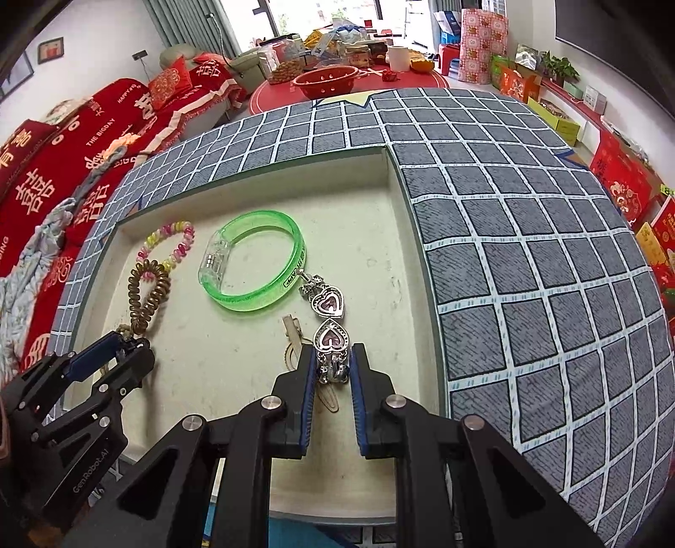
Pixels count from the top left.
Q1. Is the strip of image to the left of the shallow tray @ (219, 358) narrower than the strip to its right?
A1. Yes

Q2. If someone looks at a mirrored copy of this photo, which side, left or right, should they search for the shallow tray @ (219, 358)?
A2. Right

